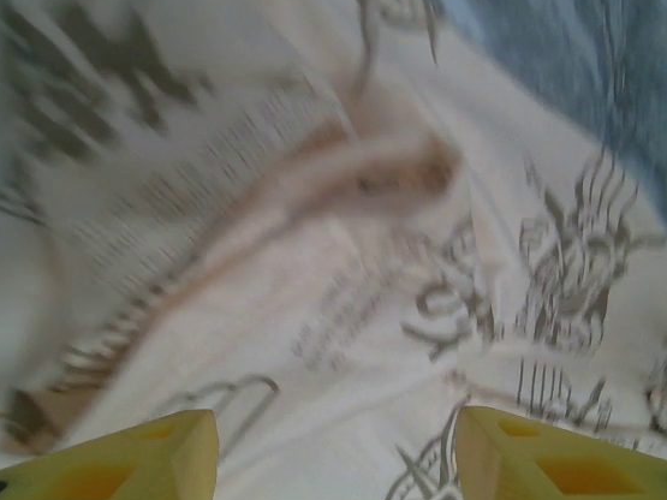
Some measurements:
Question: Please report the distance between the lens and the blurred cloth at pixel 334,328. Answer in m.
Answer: The depth is 0.15 m.

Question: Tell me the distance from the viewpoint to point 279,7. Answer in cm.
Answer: 15 cm, roughly.

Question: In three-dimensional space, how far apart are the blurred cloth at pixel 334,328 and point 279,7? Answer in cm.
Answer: Approximately 10 cm.

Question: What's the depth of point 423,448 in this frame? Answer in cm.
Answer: It's 21 cm away.

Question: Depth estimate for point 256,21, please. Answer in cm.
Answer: Its depth is about 11 cm.

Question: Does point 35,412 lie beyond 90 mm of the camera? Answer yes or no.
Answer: Yes.

